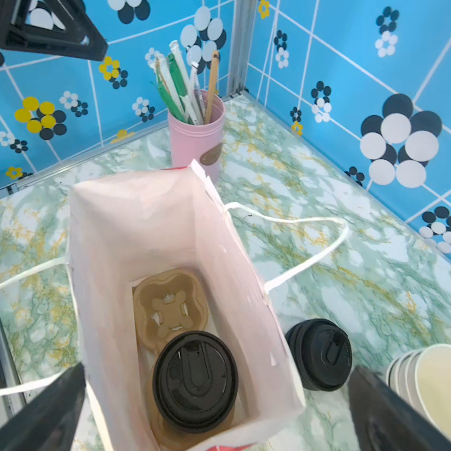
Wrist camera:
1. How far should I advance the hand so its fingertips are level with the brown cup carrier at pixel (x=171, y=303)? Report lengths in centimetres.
28.1 centimetres.
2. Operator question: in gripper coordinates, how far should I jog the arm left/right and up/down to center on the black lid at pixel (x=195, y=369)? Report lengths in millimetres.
Left 18 millimetres and down 159 millimetres.
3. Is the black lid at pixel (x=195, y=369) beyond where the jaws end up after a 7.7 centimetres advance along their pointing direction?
Yes.
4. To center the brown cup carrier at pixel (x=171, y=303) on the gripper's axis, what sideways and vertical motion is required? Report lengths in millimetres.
Left 68 millimetres and down 221 millimetres.
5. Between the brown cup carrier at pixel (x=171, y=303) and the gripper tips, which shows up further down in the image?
The gripper tips.
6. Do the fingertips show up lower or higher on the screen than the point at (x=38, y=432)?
Higher.
